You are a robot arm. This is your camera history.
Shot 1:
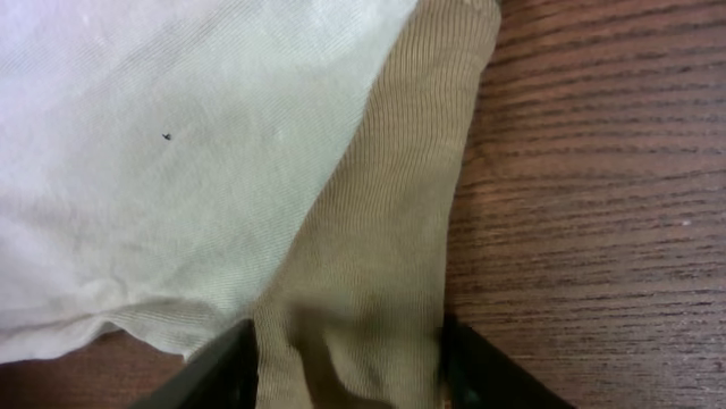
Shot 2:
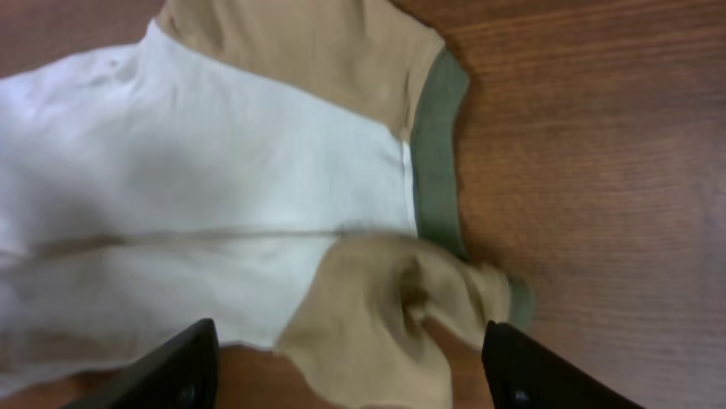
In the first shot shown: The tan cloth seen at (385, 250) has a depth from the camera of 9.4 centimeters.
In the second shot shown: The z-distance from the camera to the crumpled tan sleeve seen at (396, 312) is 15.0 centimeters.
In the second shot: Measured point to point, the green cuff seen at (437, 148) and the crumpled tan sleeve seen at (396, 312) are 6.9 centimeters apart.
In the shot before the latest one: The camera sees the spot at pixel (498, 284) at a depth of 9.3 centimeters.
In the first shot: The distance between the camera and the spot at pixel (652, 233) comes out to 8.2 centimeters.
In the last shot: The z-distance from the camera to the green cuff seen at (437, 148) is 15.1 centimeters.
